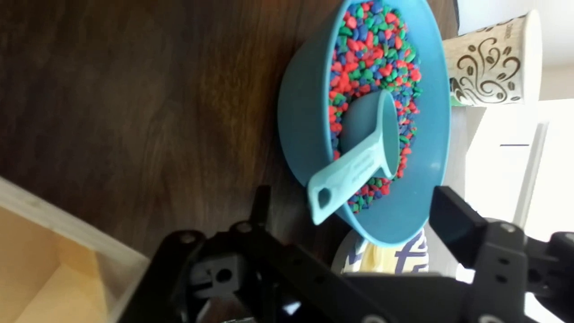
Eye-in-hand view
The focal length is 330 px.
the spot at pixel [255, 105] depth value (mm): 211
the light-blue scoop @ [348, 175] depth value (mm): 159
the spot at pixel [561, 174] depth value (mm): 1049
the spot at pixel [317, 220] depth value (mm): 141
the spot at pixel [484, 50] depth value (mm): 295
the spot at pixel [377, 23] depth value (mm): 224
